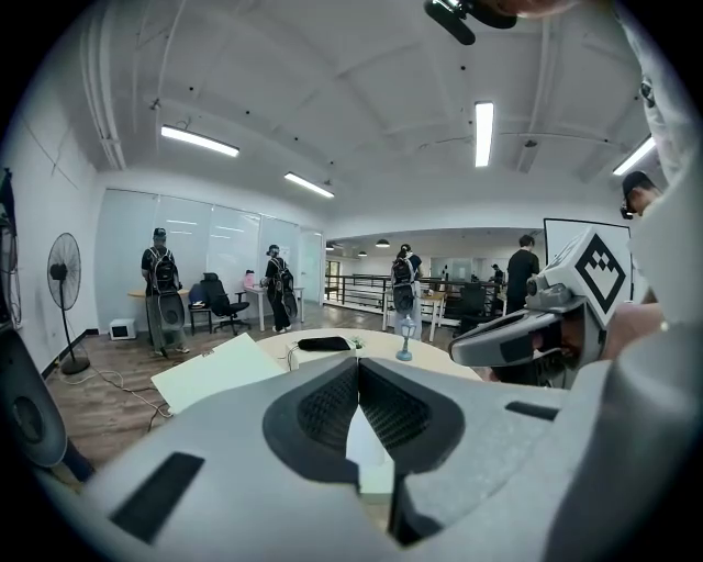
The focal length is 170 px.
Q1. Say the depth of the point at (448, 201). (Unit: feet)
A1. ~10.3 feet.

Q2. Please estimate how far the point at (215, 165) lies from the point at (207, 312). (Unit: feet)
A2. ~9.6 feet.

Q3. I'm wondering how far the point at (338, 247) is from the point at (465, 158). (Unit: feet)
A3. ~14.4 feet.

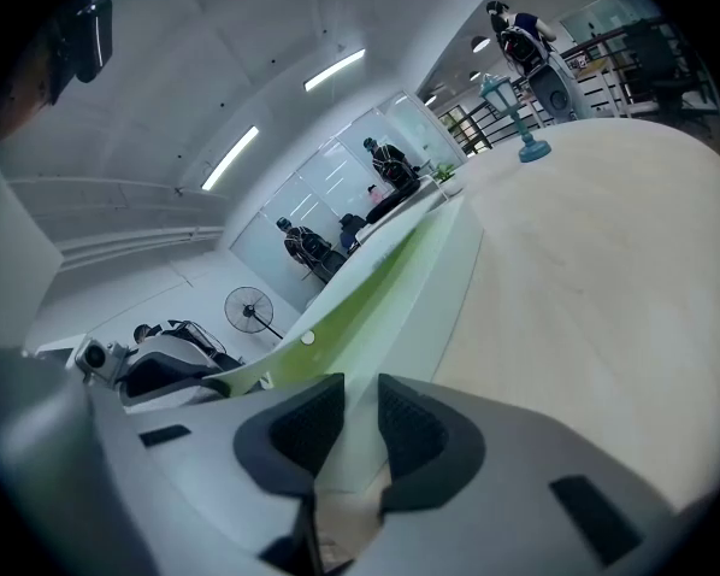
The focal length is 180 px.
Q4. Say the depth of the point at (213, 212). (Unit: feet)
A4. ~10.3 feet.

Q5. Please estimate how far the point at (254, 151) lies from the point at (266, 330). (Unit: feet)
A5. ~11.8 feet.

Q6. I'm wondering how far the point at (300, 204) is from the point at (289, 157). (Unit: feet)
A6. ~3.4 feet.

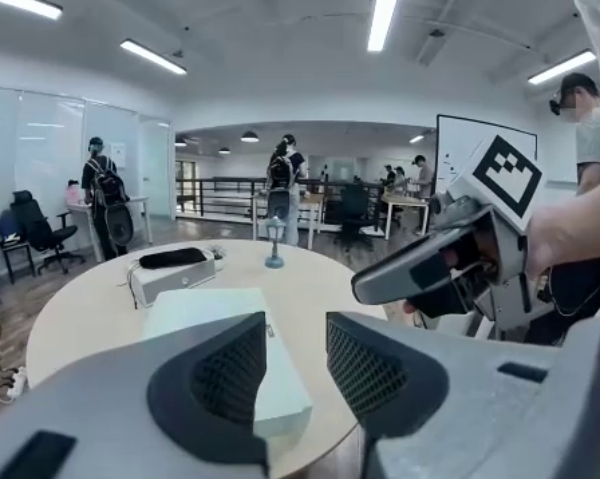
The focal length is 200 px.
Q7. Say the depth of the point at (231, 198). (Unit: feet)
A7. ~14.8 feet.

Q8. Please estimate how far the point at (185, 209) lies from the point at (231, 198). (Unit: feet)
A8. ~4.6 feet.

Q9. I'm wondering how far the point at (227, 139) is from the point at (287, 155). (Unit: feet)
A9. ~10.6 feet.

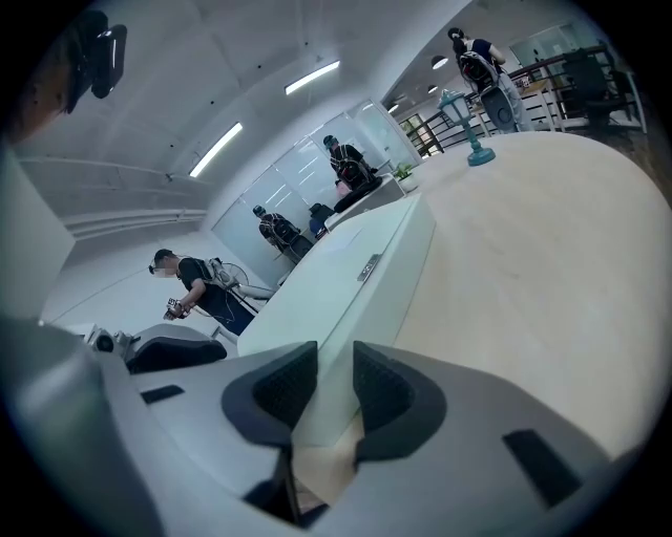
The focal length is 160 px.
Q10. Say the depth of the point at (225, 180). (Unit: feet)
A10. ~9.9 feet.

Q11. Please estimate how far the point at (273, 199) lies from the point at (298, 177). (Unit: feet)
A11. ~2.5 feet.

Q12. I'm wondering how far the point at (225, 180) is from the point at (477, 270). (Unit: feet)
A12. ~14.5 feet.

